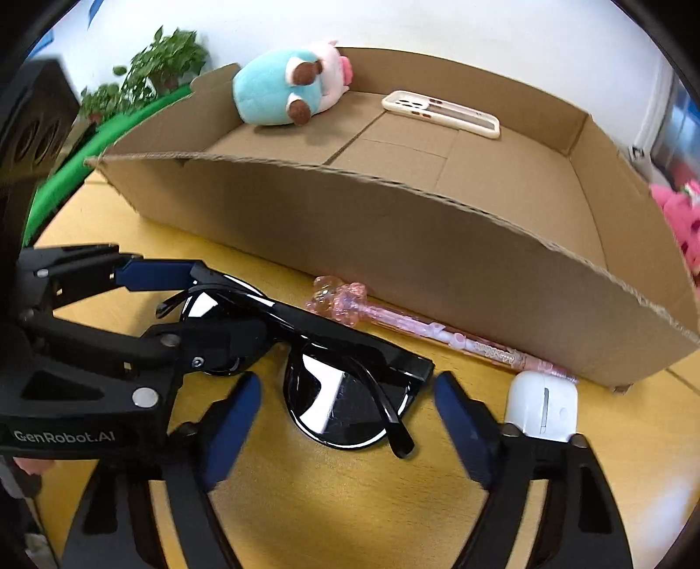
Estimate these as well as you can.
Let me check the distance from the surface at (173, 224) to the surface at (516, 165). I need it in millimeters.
Best guess: 319 millimeters.
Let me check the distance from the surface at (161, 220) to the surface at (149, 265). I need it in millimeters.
Best guess: 107 millimeters.
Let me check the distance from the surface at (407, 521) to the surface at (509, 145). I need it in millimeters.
Best guess: 351 millimeters.
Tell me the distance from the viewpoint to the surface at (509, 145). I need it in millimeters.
I'd say 233 millimeters.
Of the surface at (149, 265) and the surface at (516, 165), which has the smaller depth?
The surface at (149, 265), by the look of it.
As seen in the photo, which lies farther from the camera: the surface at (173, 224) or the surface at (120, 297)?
The surface at (173, 224) lies farther out.
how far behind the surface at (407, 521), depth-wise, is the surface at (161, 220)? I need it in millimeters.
99 millimeters.
